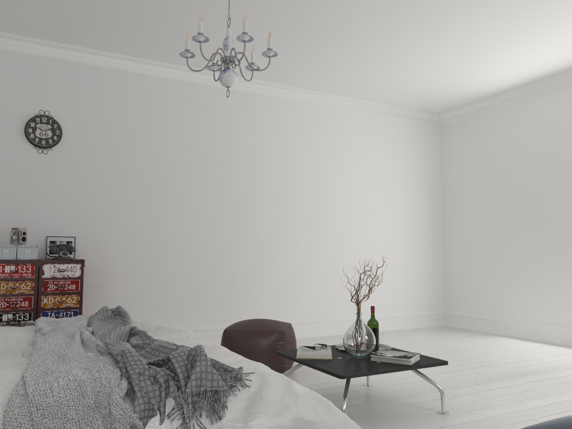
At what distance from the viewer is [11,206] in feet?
15.0

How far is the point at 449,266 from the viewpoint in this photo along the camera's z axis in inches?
275

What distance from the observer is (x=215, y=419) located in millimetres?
1701

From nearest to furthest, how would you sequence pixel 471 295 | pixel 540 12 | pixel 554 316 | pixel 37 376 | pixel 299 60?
pixel 37 376, pixel 540 12, pixel 299 60, pixel 554 316, pixel 471 295

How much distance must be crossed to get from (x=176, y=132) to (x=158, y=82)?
0.55m

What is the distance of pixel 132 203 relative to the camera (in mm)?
5104

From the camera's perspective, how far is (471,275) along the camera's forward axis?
21.8 feet

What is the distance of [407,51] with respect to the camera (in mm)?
4975

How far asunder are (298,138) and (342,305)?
7.08 feet

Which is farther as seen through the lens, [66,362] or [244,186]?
[244,186]

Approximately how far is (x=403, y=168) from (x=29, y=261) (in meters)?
4.74

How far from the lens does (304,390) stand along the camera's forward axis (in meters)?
1.94

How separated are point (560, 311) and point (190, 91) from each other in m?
4.79

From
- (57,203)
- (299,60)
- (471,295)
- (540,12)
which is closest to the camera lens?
(540,12)

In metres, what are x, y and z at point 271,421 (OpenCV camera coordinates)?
(-0.05, 0.72, 1.73)

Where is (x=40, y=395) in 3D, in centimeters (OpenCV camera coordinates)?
(-74, 55, 149)

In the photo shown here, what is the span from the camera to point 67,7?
13.5ft

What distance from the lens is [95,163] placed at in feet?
16.3

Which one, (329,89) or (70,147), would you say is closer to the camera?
(70,147)

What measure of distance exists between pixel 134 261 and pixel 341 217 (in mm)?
2609

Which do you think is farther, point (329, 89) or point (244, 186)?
point (329, 89)

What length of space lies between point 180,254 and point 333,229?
1.98m

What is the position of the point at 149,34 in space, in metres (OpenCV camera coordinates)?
(-1.28, -1.68, 4.63)
